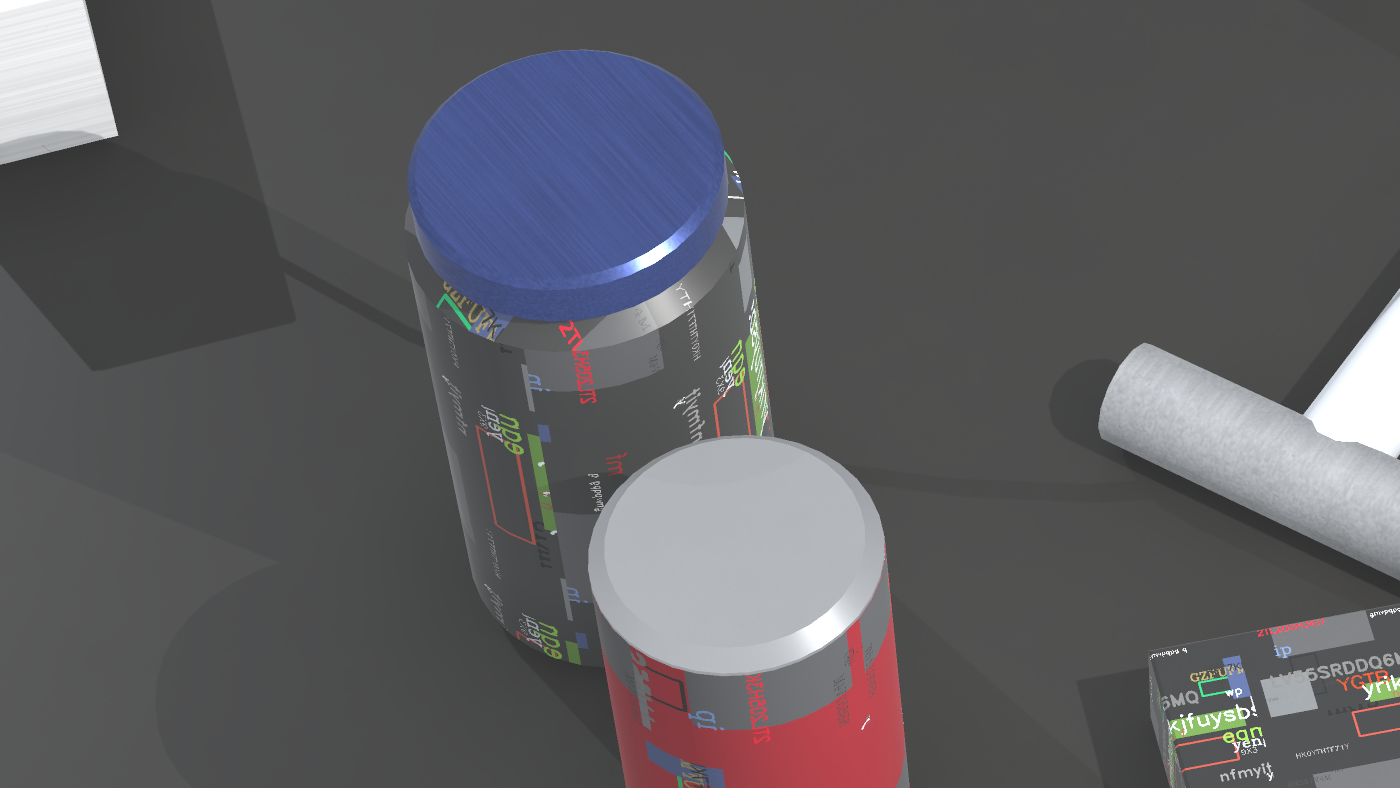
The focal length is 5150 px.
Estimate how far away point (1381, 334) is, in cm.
128.3
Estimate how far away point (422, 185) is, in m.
1.175
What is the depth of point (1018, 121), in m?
1.371
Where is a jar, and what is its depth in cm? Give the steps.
Pixel: (575, 311)
Edges: (434, 389), (759, 322)
Size in the image = sqrt((759 - 434)^2 + (389 - 322)^2) = 332 px
Real size ≈ 7.8 cm
Distance from the camera = focal length * real size / size in the image = 5150 * 7.8 / 332 = 121.0 cm
